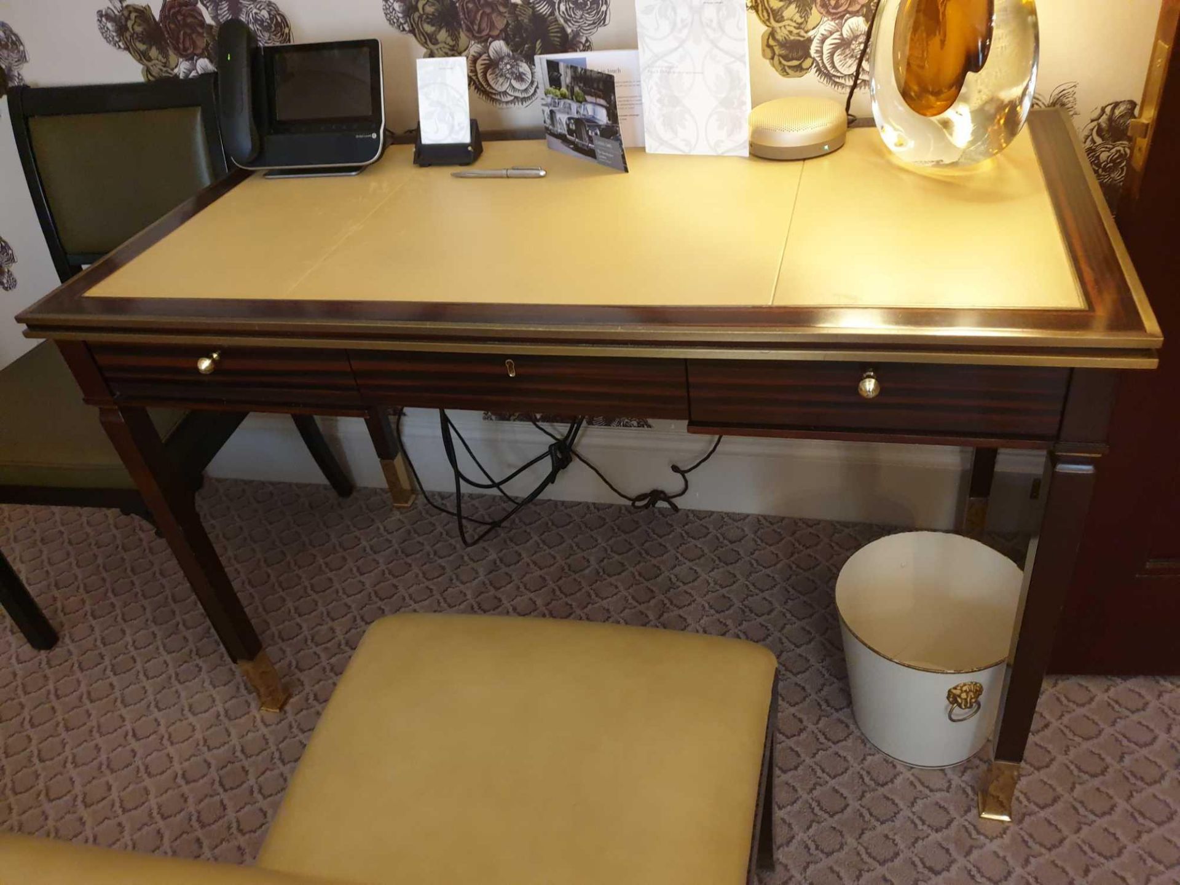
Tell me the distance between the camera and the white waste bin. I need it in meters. 2.12
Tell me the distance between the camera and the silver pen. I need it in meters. 2.00
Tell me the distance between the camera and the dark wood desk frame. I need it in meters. 1.71
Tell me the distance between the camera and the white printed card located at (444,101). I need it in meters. 2.04
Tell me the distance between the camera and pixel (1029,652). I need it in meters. 1.81
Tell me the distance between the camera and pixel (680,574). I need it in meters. 2.41
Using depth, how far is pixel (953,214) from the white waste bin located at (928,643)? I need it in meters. 0.68
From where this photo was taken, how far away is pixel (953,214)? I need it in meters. 1.75
